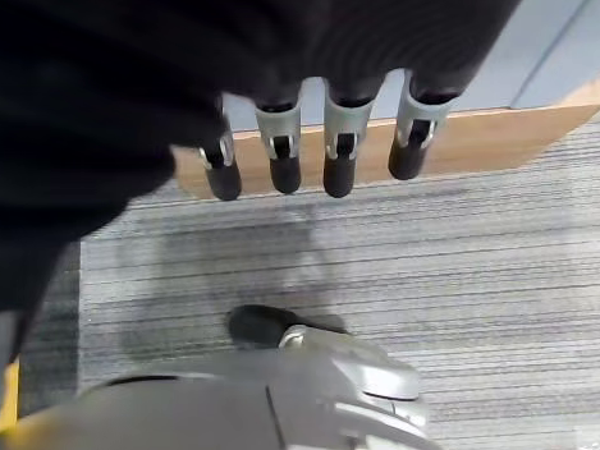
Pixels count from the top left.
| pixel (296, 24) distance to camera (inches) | 2.8 |
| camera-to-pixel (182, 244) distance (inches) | 23.2 |
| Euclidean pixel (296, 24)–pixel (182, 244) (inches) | 21.7 |
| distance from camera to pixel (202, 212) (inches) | 23.8 |
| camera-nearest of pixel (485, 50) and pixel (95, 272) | pixel (485, 50) |
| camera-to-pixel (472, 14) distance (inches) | 3.3 |
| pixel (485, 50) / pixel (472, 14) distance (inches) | 0.6 |
